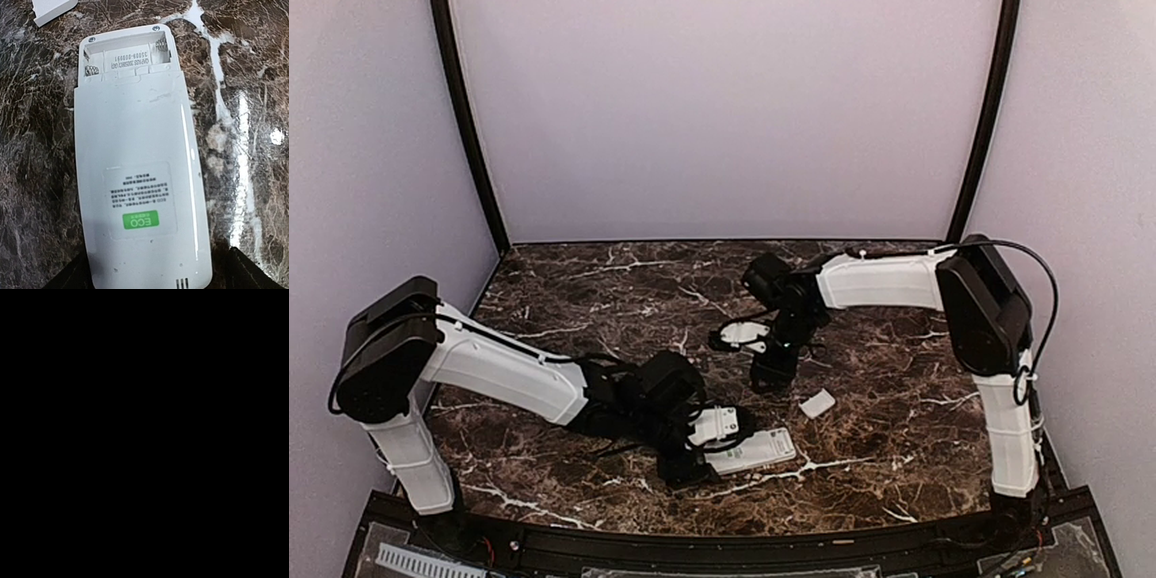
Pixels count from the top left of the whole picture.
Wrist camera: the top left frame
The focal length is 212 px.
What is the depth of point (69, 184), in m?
0.106
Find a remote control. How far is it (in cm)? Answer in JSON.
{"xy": [142, 167], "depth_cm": 8.7}
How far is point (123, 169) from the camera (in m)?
0.088
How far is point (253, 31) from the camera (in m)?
0.115
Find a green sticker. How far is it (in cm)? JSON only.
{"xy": [140, 219], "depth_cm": 8.4}
